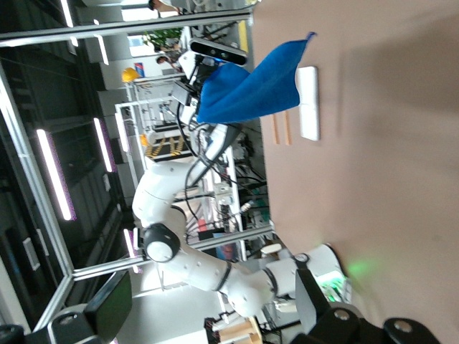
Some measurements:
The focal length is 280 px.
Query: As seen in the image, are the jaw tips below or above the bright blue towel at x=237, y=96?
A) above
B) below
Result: B
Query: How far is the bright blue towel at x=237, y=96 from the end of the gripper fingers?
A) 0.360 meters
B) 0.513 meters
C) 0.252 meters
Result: A
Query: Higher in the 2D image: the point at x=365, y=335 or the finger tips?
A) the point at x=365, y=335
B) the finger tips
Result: B
